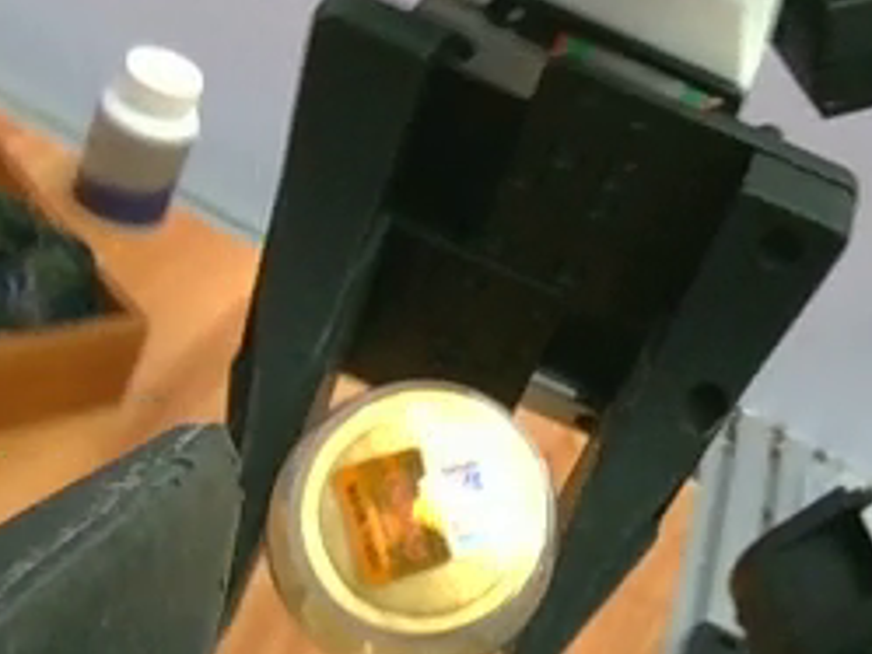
Query: how long is the thing, the bottle at (141, 131)
In centimeters, please.
Result: 9.1 cm
